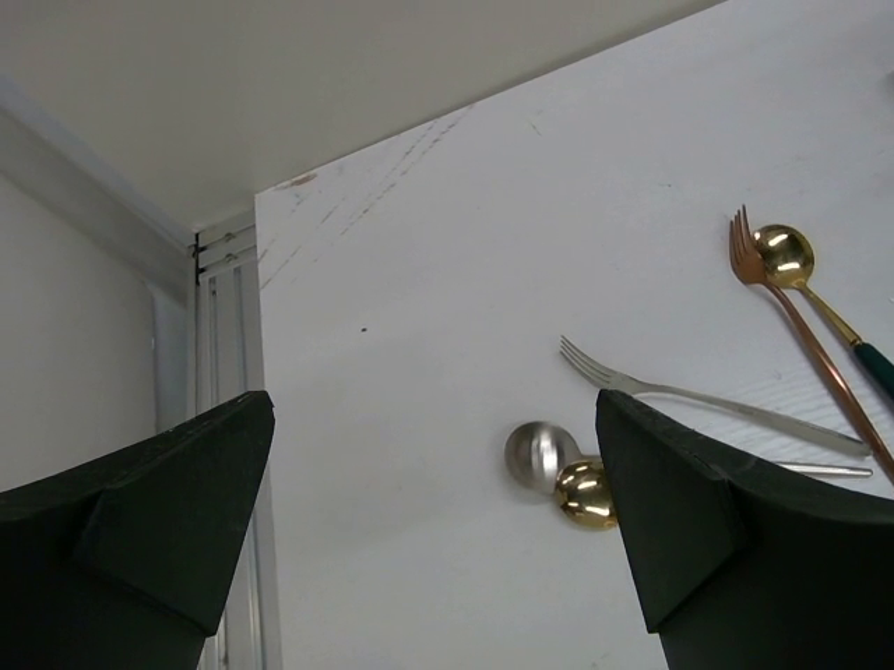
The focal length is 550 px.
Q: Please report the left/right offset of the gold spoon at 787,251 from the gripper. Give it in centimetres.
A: It comes to 23.4 centimetres right.
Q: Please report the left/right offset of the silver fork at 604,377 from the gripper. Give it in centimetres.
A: It comes to 11.3 centimetres right.
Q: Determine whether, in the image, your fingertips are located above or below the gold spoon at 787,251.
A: In the image, the fingertips are below the gold spoon at 787,251.
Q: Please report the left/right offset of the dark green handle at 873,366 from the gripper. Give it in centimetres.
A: It comes to 26.5 centimetres right.
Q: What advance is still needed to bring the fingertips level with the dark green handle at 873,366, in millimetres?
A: About 115 millimetres.
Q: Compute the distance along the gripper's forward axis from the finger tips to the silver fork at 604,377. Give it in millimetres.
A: 139 millimetres more.
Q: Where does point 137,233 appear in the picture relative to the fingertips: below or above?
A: Point 137,233 appears above the fingertips in the picture.
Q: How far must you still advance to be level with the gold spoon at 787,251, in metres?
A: 0.196 metres.
